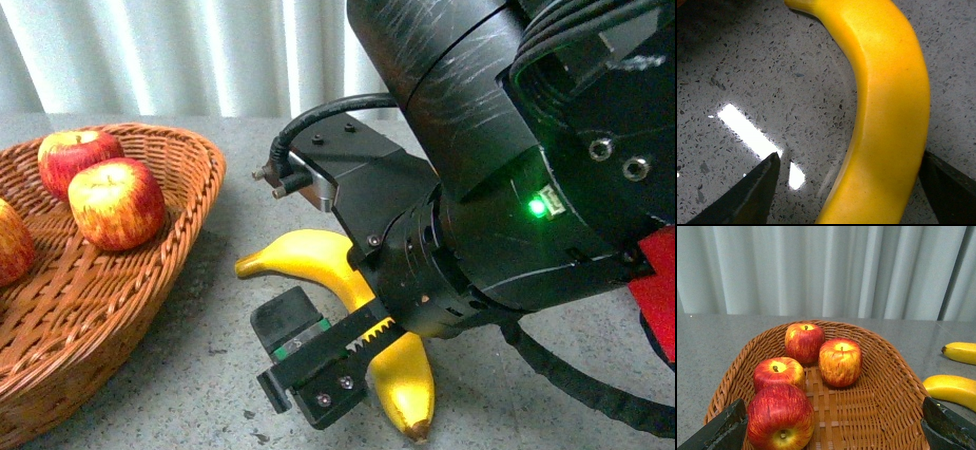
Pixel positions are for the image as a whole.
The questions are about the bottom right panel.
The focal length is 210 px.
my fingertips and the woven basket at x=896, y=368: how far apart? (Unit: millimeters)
222
